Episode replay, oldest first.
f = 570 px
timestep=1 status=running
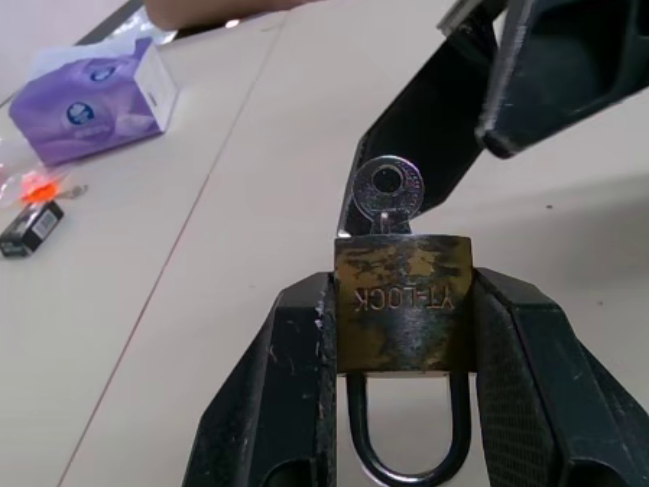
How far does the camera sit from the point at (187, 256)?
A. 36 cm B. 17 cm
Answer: A.
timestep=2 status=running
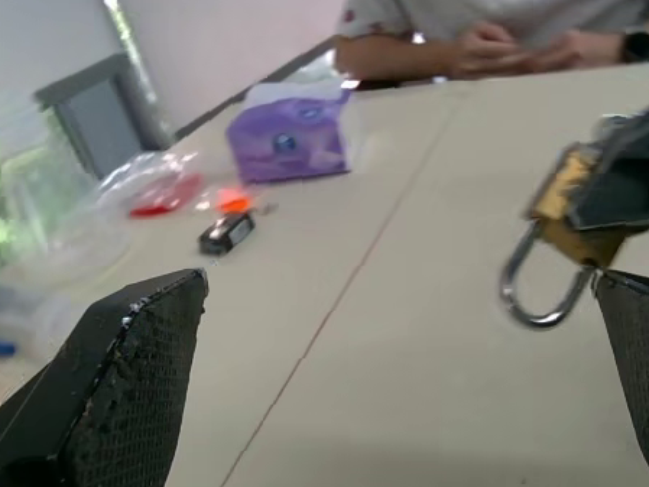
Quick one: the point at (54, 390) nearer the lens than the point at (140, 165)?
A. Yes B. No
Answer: A.
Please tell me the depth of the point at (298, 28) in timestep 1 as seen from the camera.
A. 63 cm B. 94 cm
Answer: A.
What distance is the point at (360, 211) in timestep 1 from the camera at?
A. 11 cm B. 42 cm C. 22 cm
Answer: A.
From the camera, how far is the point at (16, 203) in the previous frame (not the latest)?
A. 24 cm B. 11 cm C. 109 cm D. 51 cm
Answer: D.
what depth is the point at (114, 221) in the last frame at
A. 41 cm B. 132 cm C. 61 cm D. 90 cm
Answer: C.
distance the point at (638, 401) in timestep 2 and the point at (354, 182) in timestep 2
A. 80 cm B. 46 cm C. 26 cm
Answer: B.
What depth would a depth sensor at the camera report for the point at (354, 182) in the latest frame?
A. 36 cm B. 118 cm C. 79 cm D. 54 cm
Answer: D.
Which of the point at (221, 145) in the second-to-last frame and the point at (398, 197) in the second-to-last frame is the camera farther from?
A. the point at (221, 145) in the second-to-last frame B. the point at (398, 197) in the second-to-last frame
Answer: A.
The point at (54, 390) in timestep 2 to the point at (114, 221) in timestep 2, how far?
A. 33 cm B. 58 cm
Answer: B.
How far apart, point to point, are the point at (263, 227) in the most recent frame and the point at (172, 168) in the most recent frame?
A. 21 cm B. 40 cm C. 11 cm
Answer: A.
